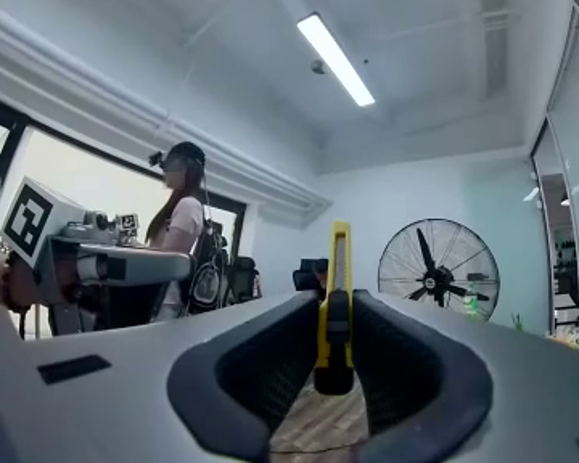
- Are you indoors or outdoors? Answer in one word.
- Indoors
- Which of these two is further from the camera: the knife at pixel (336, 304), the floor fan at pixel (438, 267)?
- the floor fan
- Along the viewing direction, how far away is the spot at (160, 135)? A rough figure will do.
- 2.0 metres
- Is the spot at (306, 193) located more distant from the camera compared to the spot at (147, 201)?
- yes
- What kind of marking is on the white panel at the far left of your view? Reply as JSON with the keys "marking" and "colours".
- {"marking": "square fiducial-style marker", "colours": ["black", "white"]}
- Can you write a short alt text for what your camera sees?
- A gripper holds a yellow and black tool upright in a white-walled room, with a person in a cap and backpack on the left and a large black fan on the right.
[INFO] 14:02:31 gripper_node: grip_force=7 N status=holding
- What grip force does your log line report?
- The log line reports a grip force of 7 N.
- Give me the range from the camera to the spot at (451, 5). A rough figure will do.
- 1.4 metres
